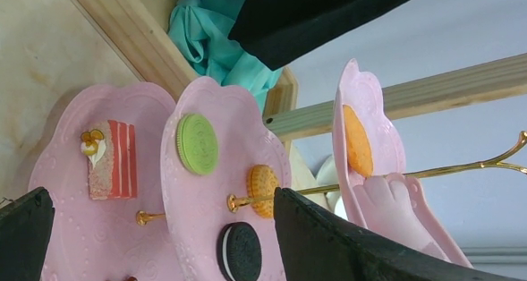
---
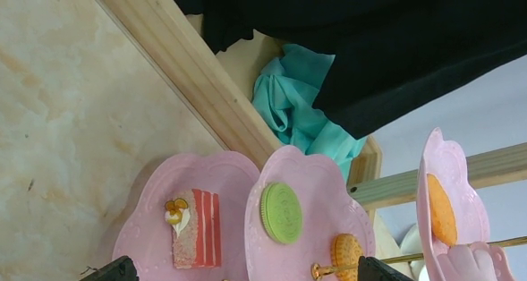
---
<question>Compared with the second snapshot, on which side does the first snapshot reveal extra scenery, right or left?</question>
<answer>right</answer>
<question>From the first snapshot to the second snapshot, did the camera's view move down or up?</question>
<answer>up</answer>
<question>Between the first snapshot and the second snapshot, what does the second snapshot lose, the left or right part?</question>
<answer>right</answer>
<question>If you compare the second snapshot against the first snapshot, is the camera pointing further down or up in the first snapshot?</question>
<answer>down</answer>
